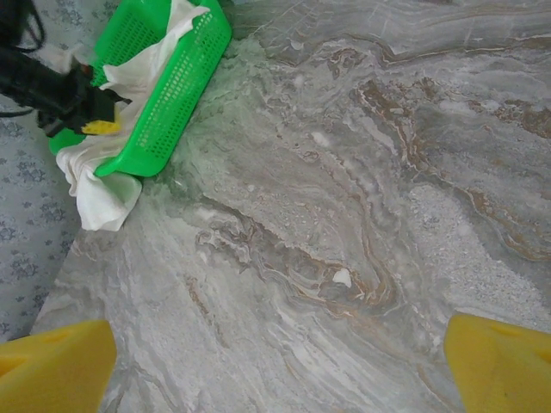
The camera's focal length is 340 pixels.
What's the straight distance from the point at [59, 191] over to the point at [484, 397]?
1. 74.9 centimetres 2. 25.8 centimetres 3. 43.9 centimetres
1
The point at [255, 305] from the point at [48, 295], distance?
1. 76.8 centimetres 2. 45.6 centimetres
2
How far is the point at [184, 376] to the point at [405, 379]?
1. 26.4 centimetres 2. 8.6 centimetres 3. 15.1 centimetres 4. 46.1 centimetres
1
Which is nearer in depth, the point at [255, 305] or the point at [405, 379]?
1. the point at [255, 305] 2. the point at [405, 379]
2
